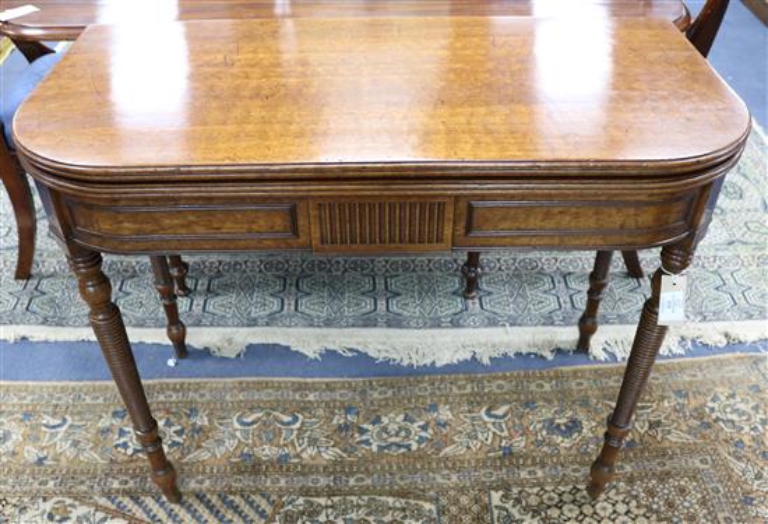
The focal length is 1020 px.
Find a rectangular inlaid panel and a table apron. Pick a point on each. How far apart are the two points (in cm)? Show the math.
Rectangular inlaid panel: pixel (569, 224), depth ≈ 138.7 cm
Table apron: pixel (379, 222), depth ≈ 139.1 cm
Gap in the image plane ≈ 25.8 cm
Depth gap = 139.1 − 138.7 = 0.4 cm
Total distance = √(gap in the image plane² + depth gap²) = √(25.8² + 0.4²) = 25.8 cm
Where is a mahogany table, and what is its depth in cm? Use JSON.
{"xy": [377, 151], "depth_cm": 132.1}
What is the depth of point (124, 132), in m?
1.362
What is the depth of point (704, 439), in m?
1.848
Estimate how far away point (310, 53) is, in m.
1.555
